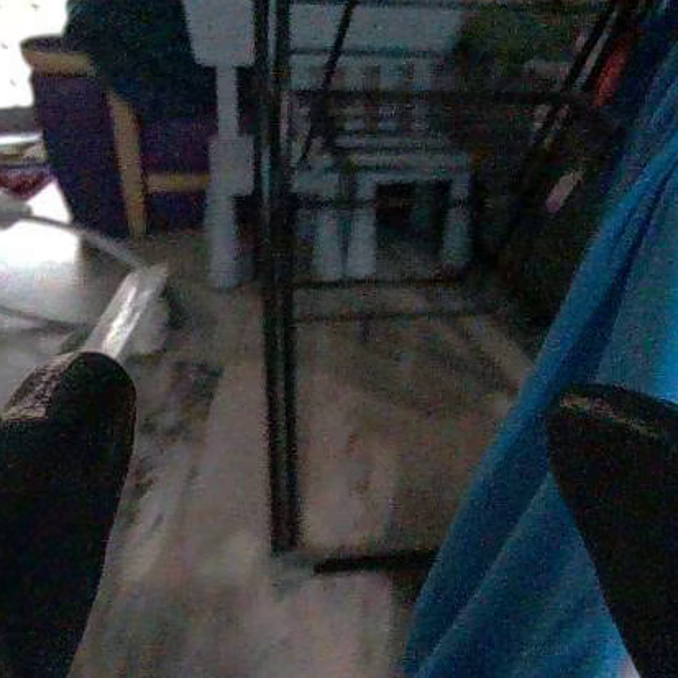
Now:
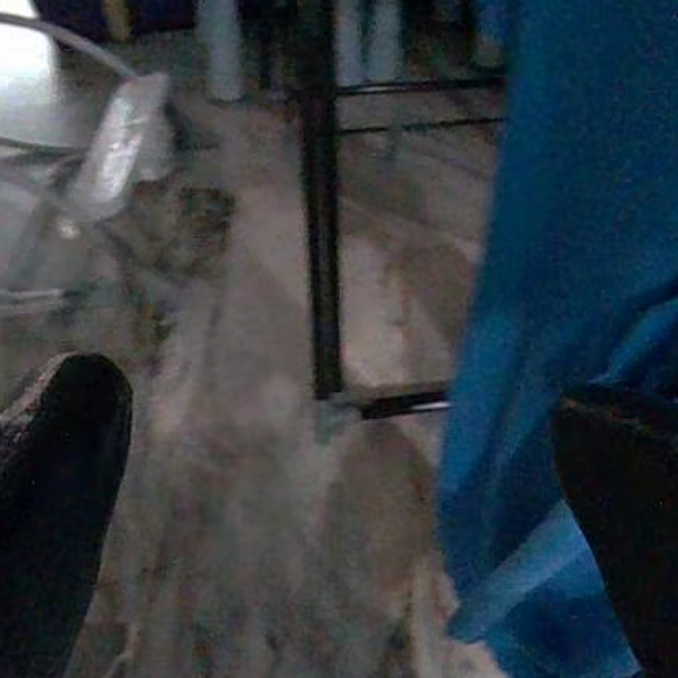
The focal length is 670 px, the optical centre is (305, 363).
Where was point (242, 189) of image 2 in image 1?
[227, 365]
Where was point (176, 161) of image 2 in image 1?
[170, 338]
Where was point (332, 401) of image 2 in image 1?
[289, 558]
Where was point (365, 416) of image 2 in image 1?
[319, 573]
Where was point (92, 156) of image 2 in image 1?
[98, 331]
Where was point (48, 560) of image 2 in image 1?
on the gripper
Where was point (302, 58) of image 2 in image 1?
[267, 262]
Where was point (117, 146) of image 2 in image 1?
[119, 323]
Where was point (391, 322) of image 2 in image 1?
[352, 489]
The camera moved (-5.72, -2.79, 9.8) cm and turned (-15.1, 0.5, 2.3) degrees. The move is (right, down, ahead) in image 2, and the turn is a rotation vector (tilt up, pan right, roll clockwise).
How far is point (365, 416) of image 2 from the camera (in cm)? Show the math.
In image 1: (319, 573)
Lens distortion: small
With the camera's turn undone = (319, 573) rotated by (15.1, -0.5, -2.3) degrees = (317, 389)
Disparity in x = 317 - 365 = -48 px
Pixels from centre = 317 - 305 = 12 px
Depth = (focal length · move right - pixels from centre · move ahead) / disparity = (670 · (-5.72) - 12 · 9.8) / (-48) = (-3832.4 - 117.6) / (-48) = -3950 / (-48) = 82.3 cm
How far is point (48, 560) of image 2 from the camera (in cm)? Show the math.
In image 1: it moves with the camera, so can't triangulate
Estimated depth ≈ 7.0 cm
